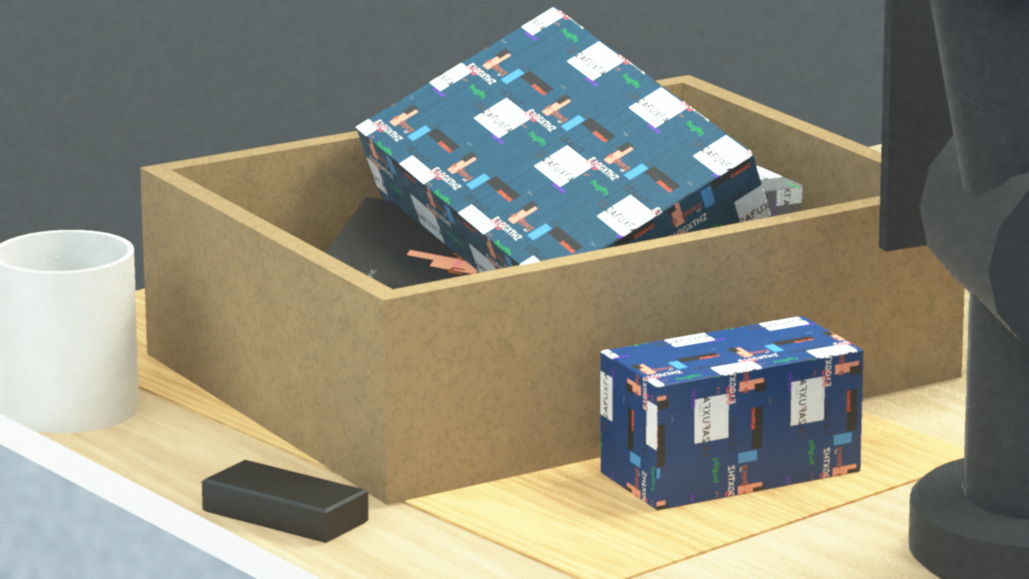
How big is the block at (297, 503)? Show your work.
Physical span ≈ 9.5 cm
Endpoints: (203, 480), (366, 521)
Apparent span = sqrt((366 - 203)^2 + (521 - 480)^2) = 168 px
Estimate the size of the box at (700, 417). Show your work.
Physical span ≈ 14.9 cm
Endpoints: (601, 435), (862, 390)
Apparent span = sqrt((862 - 601)^2 + (435 - 390)^2) = 265 px
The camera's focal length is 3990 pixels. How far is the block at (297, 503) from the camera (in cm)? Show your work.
Distance = focal length * physical span / apparent span = 3990 * 9.5 / 168 = 225.6 cm
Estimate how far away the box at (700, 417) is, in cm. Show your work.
Distance = focal length * physical span / apparent span = 3990 * 14.9 / 265 = 224.3 cm
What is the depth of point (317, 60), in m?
6.676
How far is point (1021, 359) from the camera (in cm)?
207.8
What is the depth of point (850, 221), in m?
2.339
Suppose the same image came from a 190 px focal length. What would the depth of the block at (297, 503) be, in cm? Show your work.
Distance = focal length * physical span / apparent span = 190 * 9.5 / 168 = 10.7 cm
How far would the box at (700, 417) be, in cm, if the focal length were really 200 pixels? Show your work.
Distance = focal length * physical span / apparent span = 200 * 14.9 / 265 = 11.2 cm
